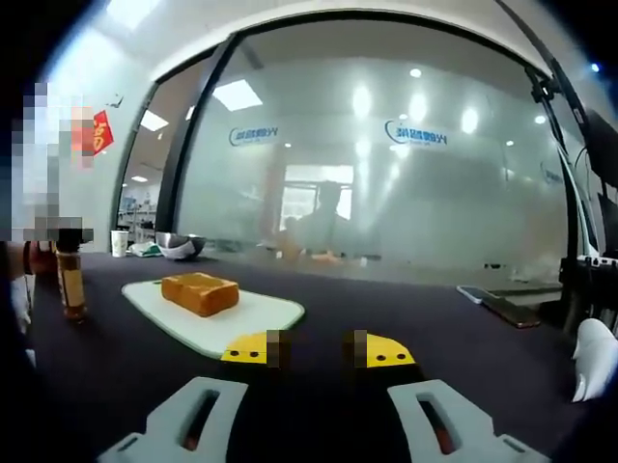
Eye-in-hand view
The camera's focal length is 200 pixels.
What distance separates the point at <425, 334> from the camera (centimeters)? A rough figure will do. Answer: Roughly 23 centimeters
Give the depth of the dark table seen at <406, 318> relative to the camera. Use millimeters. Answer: Roughly 294 millimeters
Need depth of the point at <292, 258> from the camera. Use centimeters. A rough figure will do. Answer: Roughly 72 centimeters
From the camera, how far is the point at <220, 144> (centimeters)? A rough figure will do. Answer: Roughly 79 centimeters
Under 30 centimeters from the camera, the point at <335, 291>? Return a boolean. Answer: False
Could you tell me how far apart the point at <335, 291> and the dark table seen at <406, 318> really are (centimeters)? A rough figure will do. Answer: Roughly 21 centimeters
